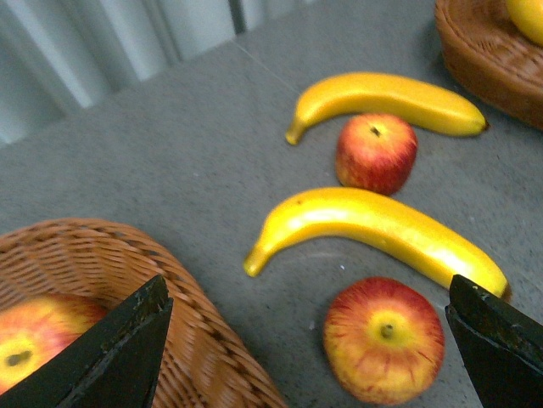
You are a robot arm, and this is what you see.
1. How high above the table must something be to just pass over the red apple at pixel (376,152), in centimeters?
Around 6 cm.
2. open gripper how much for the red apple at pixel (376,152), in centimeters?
Around 6 cm.
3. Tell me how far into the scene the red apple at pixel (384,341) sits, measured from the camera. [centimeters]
Around 18 cm.
